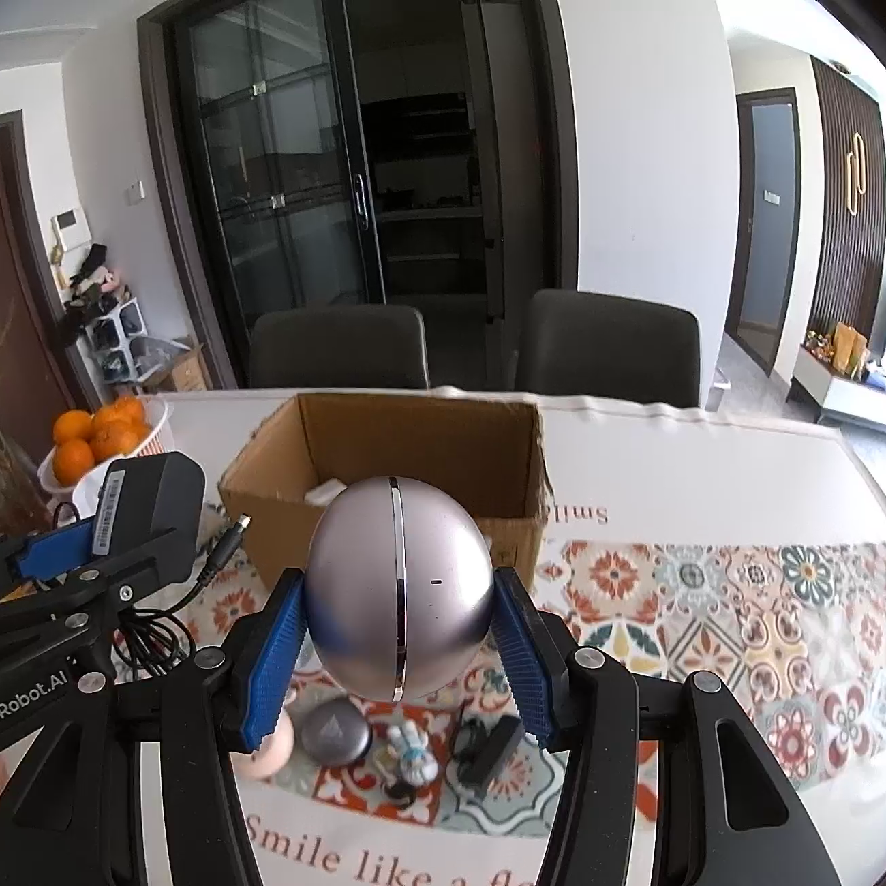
Q1. The brown cardboard box @ (480, 450) and the silver egg-shaped gadget: which is further from the camera?
A1. brown cardboard box

Q2. I need the width of the silver egg-shaped gadget. [cm] Just the number.
A2. 4.8

